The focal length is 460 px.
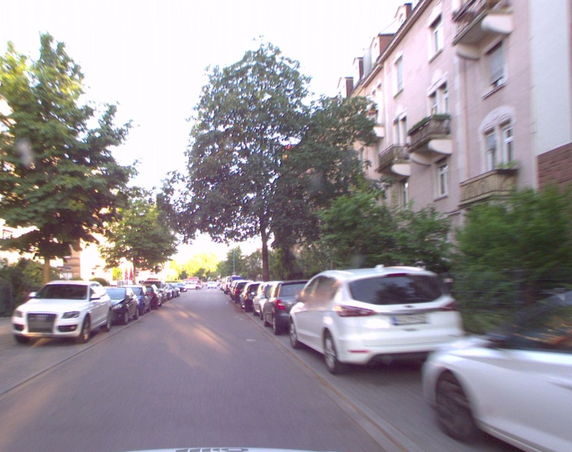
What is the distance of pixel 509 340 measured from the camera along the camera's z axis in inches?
151

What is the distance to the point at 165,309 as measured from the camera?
82.6 ft

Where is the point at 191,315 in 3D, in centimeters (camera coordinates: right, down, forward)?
(-457, 416, 2069)

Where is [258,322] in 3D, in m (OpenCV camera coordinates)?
(-1.14, 3.60, 17.03)

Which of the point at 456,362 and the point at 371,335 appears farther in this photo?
the point at 371,335

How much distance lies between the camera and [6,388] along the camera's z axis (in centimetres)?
609

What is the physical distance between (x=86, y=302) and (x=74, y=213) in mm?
3759

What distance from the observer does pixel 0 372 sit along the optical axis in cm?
719

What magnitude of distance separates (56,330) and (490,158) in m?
18.4

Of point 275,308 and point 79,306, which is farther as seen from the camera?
point 275,308

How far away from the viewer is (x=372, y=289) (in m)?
7.12

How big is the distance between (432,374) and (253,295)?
49.5 feet

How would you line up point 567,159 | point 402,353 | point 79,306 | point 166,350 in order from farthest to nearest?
point 567,159 > point 79,306 > point 166,350 > point 402,353

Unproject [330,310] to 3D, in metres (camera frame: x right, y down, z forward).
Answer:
(0.64, 1.33, 7.34)

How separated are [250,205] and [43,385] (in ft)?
62.7

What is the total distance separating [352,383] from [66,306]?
783 centimetres

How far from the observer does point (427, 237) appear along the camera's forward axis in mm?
16286

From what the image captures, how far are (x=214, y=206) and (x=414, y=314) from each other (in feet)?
54.6

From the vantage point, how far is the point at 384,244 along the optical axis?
16.7m

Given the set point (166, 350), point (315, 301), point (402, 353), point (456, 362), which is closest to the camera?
point (456, 362)

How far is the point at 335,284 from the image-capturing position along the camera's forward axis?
25.0ft

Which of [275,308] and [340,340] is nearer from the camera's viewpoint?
[340,340]

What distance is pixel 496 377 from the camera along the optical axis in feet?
12.6
